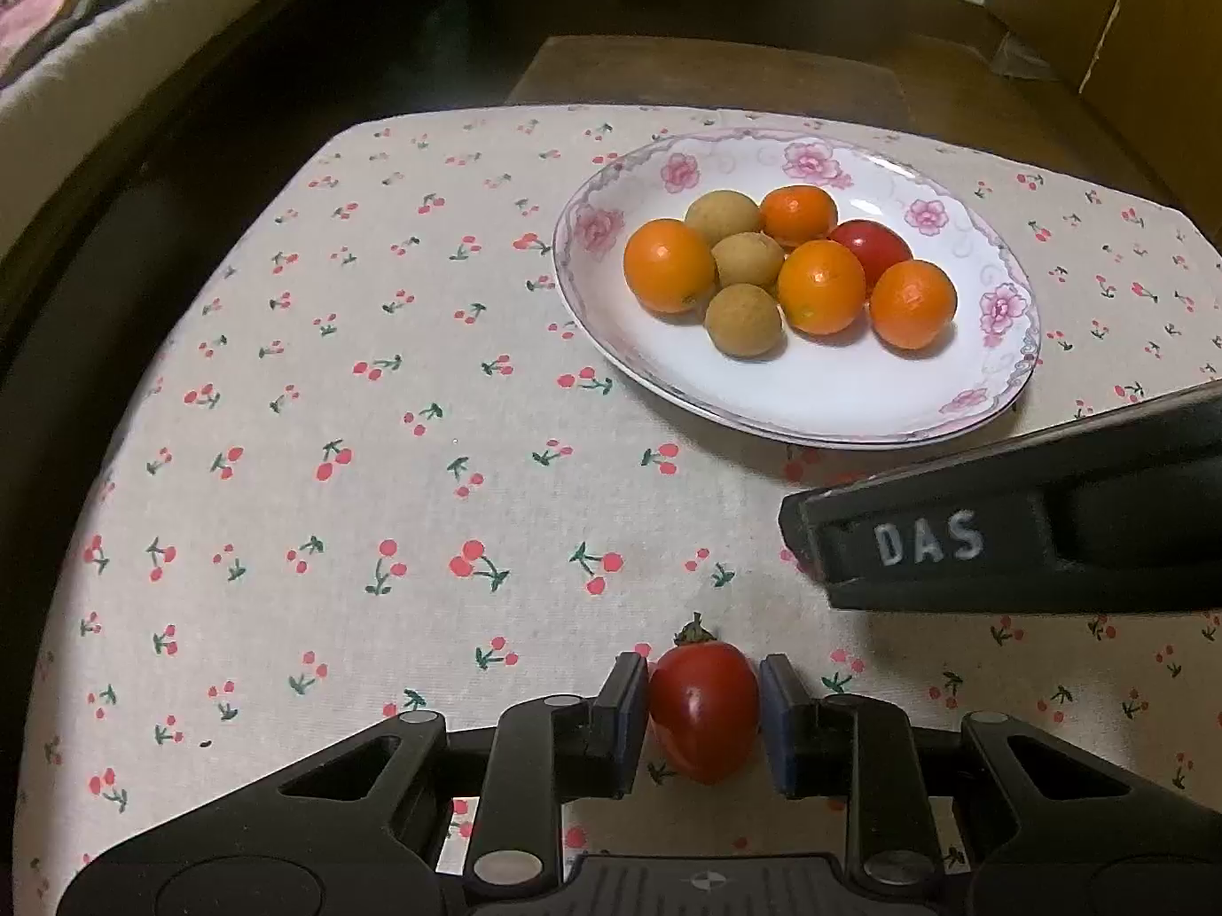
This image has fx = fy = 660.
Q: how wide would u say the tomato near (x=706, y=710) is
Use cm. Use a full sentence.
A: To grasp the tomato near (x=706, y=710), the gripper must open about 3.0 centimetres.
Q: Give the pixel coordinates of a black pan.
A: I can't find the black pan in this picture.
